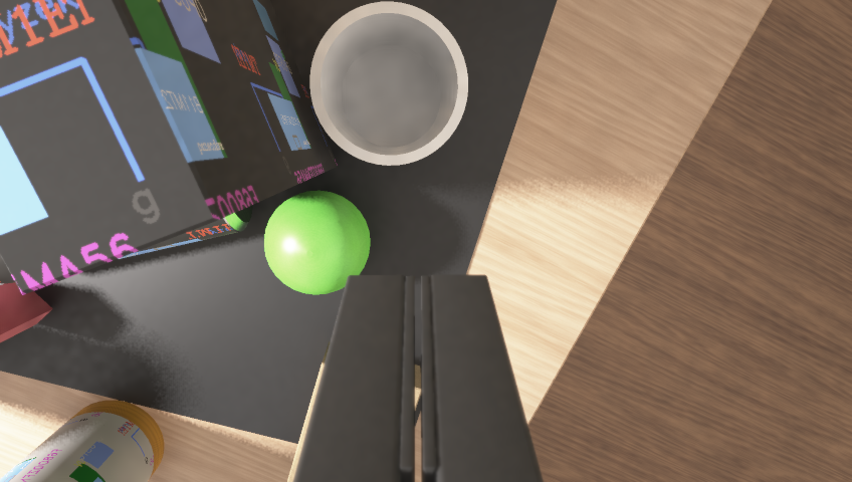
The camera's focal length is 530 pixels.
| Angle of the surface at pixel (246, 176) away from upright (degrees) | 0 |
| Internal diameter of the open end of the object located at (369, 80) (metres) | 0.062 |
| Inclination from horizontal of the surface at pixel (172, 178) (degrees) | 0 |
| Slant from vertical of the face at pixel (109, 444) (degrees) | 0 |
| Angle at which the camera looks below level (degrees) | 79 |
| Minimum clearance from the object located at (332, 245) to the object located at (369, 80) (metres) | 0.026 |
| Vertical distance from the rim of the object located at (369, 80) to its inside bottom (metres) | 0.064 |
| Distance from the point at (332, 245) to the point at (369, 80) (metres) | 0.100 |
